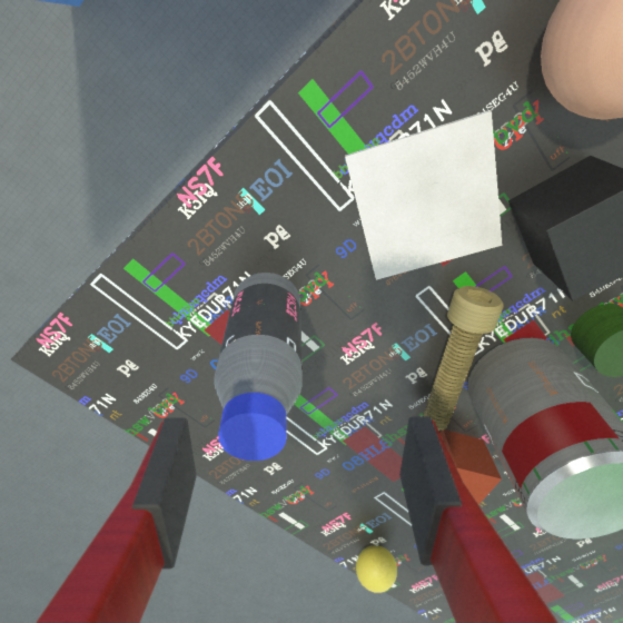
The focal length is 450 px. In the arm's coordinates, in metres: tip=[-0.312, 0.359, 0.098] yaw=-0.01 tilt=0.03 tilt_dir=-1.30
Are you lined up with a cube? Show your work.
Cube: pixel (575, 226)
Going straight down, the gripper lands at: (297, 248)
Error right in the image ≈ 0.140 m
Error up in the image ≈ 0.033 m
Image right, in the arm's axes = (cos(yaw), sin(yaw)) = (cos(-0.01), sin(-0.01)) = (1.000, -0.010)
Image up, in the arm's axes = (-sin(yaw), cos(yaw)) = (0.010, 1.000)
Move = error right * image right + error up * image up = 0.140 * (1.000, -0.010) + 0.033 * (0.010, 1.000) = (0.140, 0.032) m
Goal = tip + move = (-0.312, 0.359) + (0.140, 0.032) = (-0.172, 0.391) m
Length of the move = sqrt(0.140^2 + 0.032^2) = 0.144 m
Lined up (within 0.02 m)? 0.144 >= 0.02, so no
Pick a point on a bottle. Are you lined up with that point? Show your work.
Bottle: pixel (259, 366)
Going straight down, the gripper lands at: (297, 248)
Error right in the image ≈ -0.019 m
Error up in the image ≈ -0.020 m
Image right, in the arm's axes = (cos(yaw), sin(yaw)) = (cos(-0.01), sin(-0.01)) = (1.000, -0.010)
Image up, in the arm's axes = (-sin(yaw), cos(yaw)) = (0.010, 1.000)
Move = error right * image right + error up * image up = -0.019 * (1.000, -0.010) + (-0.020) * (0.010, 1.000) = (-0.019, -0.020) m
Goal = tip + move = (-0.312, 0.359) + (-0.019, -0.020) = (-0.331, 0.339) m
Length of the move = sqrt((-0.019)^2 + (-0.020)^2) = 0.028 m
Lined up (within 0.02 m)? 0.028 >= 0.02, so no
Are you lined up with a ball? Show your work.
Ball: pixel (376, 569)
Going straight down, the gripper lands at: (297, 248)
Error right in the image ≈ 0.072 m
Error up in the image ≈ -0.311 m
Image right, in the arm's axes = (cos(yaw), sin(yaw)) = (cos(-0.01), sin(-0.01)) = (1.000, -0.010)
Image up, in the arm's axes = (-sin(yaw), cos(yaw)) = (0.010, 1.000)
Move = error right * image right + error up * image up = 0.072 * (1.000, -0.010) + (-0.311) * (0.010, 1.000) = (0.069, -0.312) m
Goal = tip + move = (-0.312, 0.359) + (0.069, -0.312) = (-0.243, 0.047) m
Length of the move = sqrt(0.069^2 + (-0.312)^2) = 0.320 m
Lined up (within 0.02 m)? 0.320 >= 0.02, so no
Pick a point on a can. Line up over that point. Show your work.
Can: pixel (552, 437)
Going straight down, the gripper lands at: (297, 248)
Error right in the image ≈ 0.141 m
Error up in the image ≈ -0.075 m
Image right, in the arm's axes = (cos(yaw), sin(yaw)) = (cos(-0.01), sin(-0.01)) = (1.000, -0.010)
Image up, in the arm's axes = (-sin(yaw), cos(yaw)) = (0.010, 1.000)
Move = error right * image right + error up * image up = 0.141 * (1.000, -0.010) + (-0.075) * (0.010, 1.000) = (0.140, -0.076) m
Goal = tip + move = (-0.312, 0.359) + (0.140, -0.076) = (-0.172, 0.283) m
Length of the move = sqrt(0.140^2 + (-0.076)^2) = 0.159 m
Already lined up (within 0.02 m)? 0.159 >= 0.02, so no
